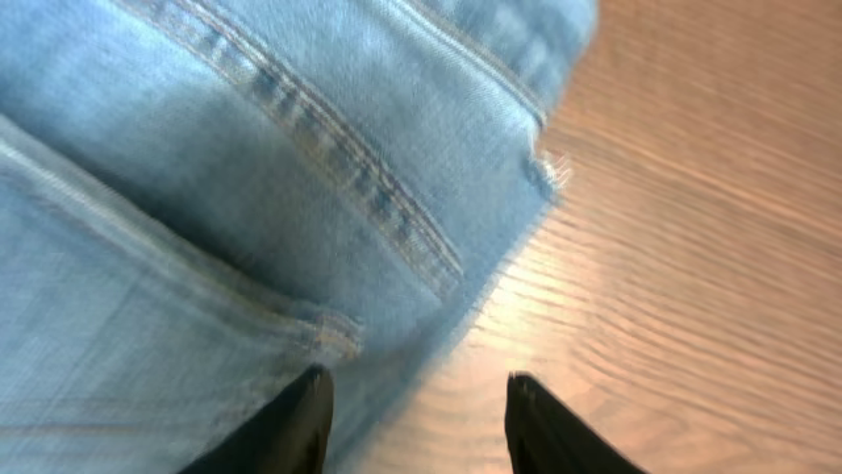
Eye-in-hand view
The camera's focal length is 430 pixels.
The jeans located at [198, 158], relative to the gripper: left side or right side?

left

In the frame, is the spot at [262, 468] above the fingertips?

no

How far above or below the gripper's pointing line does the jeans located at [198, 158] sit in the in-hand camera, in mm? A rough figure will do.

46 millimetres up

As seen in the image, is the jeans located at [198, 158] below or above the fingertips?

above

